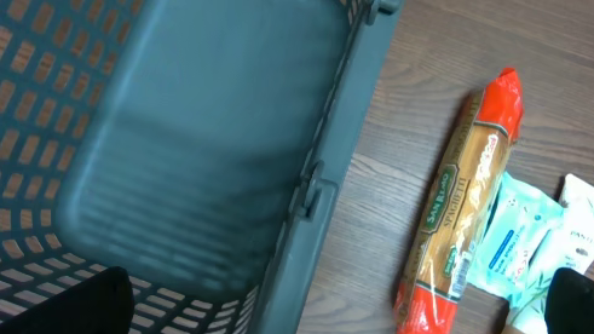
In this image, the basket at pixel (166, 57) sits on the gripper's left.
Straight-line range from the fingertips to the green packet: 39.1 centimeters.
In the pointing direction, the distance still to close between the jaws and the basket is 37.2 centimeters.
